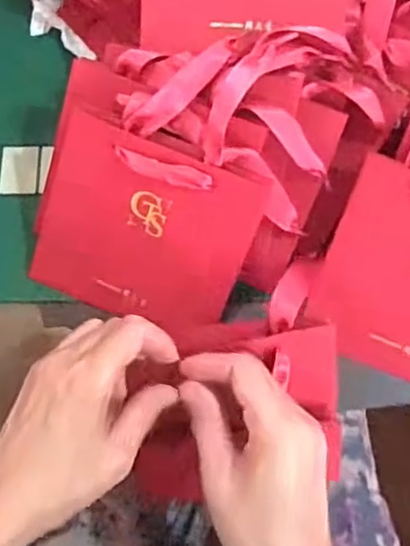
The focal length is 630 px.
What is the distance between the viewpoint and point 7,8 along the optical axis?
1.703 ft

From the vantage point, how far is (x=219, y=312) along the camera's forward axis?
43.6 centimetres

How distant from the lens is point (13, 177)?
0.47 m

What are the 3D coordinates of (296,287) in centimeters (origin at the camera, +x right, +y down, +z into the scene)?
(5.9, 0.6, 41.6)

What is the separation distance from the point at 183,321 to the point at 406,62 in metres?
0.24

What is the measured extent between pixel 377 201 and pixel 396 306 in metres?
0.07

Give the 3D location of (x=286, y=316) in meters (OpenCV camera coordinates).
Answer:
(0.052, 0.025, 0.414)

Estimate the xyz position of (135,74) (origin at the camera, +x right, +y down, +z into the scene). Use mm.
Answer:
(-45, -131, 395)

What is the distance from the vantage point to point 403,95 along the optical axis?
1.398 feet

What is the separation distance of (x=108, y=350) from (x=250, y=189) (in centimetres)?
13.1

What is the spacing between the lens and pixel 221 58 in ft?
1.28

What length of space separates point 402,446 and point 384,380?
384mm

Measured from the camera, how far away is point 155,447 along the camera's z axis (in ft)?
1.69

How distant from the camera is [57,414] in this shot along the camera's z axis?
344 mm

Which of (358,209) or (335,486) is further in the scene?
(335,486)

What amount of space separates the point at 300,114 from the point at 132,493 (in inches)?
12.11

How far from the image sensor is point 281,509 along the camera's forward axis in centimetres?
35.6

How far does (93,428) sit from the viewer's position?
1.138ft

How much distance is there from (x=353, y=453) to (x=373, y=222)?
0.18 meters
